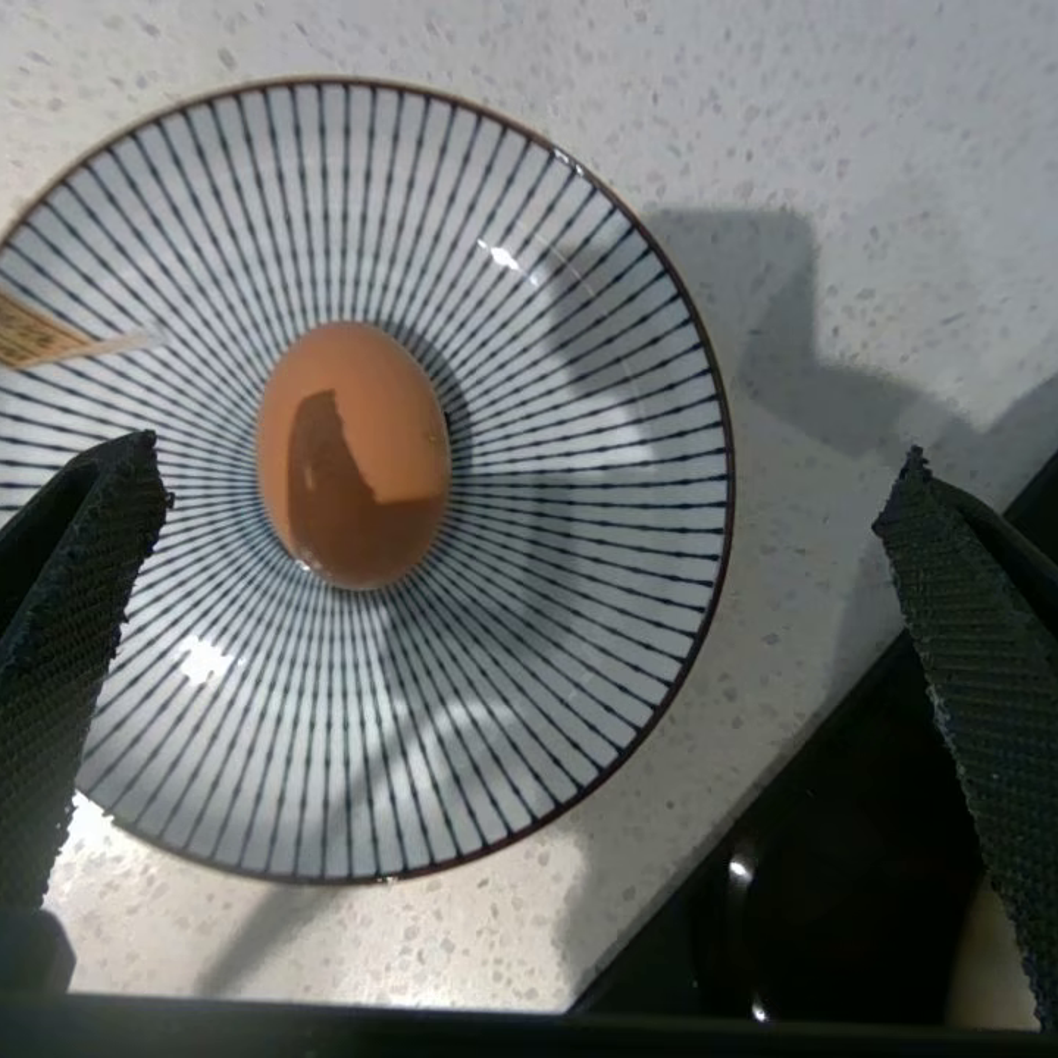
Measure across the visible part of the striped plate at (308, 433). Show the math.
Physical size ~ 18.2 cm
Edge pixels: (100, 144), (576, 804)
Size in pixels = sqrt((576 - 100)**2 + (804 - 144)**2) = 814 px
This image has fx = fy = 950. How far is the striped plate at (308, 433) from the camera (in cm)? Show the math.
Distance from the camera = focal length * physical size / size in pixels = 950 * 18.2 / 814 = 21.2 cm
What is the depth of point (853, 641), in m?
0.24
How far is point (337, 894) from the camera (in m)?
0.23
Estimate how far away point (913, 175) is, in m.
0.25
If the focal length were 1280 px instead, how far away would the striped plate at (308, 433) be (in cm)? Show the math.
Distance from the camera = focal length * physical size / size in pixels = 1280 * 18.2 / 814 = 28.6 cm
